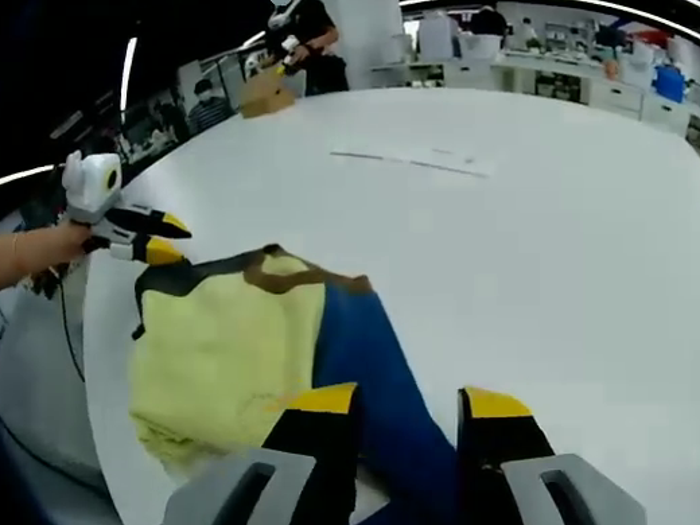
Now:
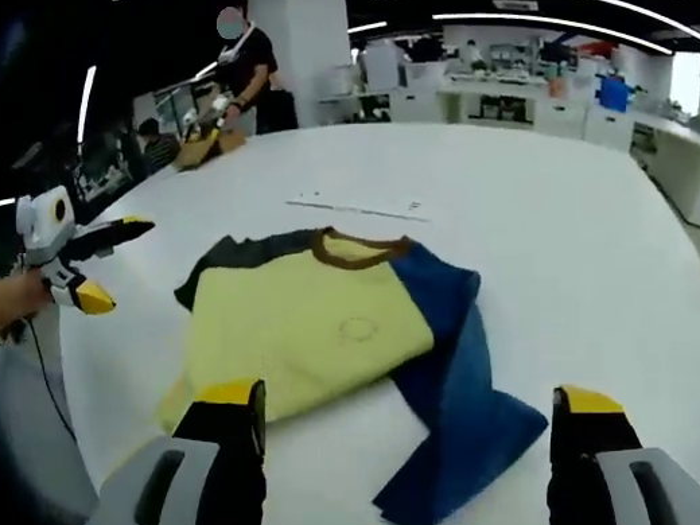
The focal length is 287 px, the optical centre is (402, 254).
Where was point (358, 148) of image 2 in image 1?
[411, 109]
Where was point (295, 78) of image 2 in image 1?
[346, 47]
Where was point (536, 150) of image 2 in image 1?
[594, 123]
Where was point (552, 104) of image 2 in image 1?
[608, 86]
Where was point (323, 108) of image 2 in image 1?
[375, 76]
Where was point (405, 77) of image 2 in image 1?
[460, 49]
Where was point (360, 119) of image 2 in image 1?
[412, 86]
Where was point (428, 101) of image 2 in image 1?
[483, 74]
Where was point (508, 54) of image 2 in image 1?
[563, 35]
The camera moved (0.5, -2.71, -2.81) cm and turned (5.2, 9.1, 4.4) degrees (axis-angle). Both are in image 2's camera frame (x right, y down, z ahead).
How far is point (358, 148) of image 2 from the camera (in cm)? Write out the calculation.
In image 1: (411, 109)
Lens distortion: too large to triangulate
Estimated depth ≈ 73.6 cm
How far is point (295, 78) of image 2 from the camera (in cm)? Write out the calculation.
In image 1: (346, 47)
Lens distortion: too large to triangulate
Estimated depth ≈ 217.1 cm
